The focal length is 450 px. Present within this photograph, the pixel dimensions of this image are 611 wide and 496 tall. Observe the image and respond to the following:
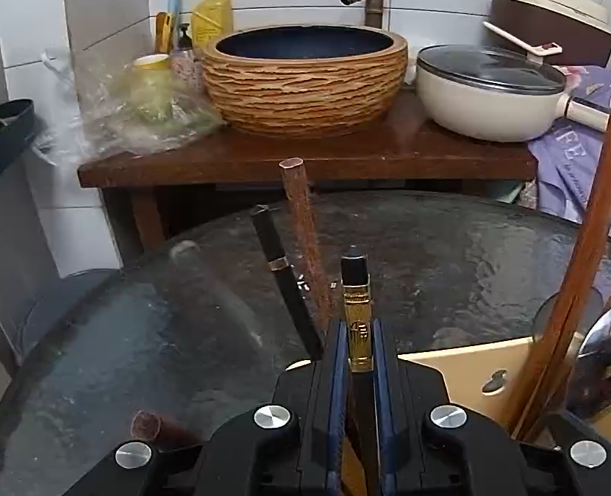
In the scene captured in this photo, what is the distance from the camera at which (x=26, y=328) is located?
75.0 centimetres

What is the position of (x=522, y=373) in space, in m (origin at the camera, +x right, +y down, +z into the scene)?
(0.104, 0.063, 0.196)

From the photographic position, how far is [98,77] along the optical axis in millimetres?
685

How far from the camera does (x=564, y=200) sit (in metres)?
0.683

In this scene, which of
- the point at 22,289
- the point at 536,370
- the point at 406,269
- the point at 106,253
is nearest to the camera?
the point at 536,370

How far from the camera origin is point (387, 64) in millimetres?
688

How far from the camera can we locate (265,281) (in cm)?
47.0

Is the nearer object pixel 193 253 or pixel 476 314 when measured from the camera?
pixel 476 314

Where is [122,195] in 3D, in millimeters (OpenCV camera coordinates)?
(-375, -101, 862)

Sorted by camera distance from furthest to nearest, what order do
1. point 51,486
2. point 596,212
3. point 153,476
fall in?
1. point 51,486
2. point 596,212
3. point 153,476

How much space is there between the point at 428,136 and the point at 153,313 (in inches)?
21.87

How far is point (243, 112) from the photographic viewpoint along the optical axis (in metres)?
0.721

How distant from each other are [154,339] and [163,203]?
43.6 cm

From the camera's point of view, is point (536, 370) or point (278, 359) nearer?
point (536, 370)

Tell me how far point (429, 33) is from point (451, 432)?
3.638ft

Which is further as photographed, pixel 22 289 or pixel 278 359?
pixel 22 289

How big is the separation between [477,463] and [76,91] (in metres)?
0.811

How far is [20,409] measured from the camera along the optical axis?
1.084 ft

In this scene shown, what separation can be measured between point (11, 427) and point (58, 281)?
0.614m

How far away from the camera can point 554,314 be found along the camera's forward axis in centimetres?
17.1

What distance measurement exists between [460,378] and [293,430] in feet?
0.468

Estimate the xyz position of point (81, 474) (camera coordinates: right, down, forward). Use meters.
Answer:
(-0.179, 0.177, 0.289)

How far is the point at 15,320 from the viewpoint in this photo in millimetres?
739
